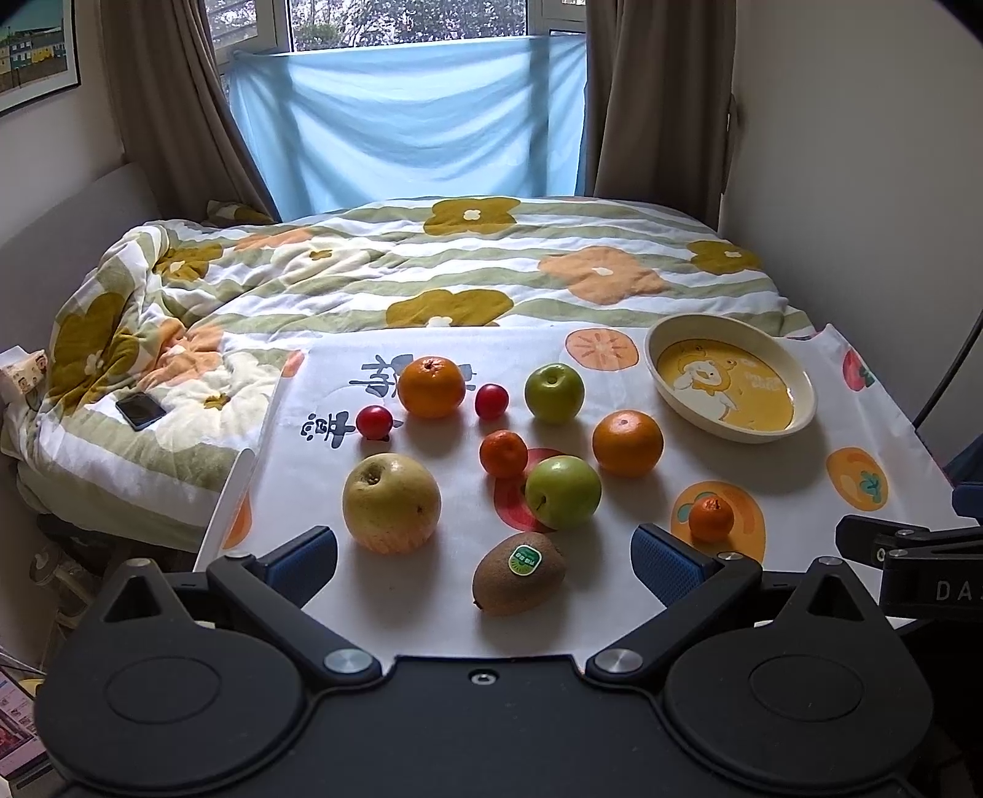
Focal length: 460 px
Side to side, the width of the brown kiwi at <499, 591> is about 6.3 centimeters.
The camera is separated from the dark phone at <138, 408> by 72.9 centimeters.
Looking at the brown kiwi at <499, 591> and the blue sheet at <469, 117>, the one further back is the blue sheet.
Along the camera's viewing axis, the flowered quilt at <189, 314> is 94.2 centimeters out.
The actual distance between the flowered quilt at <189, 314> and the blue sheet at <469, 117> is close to 116.5 centimeters.
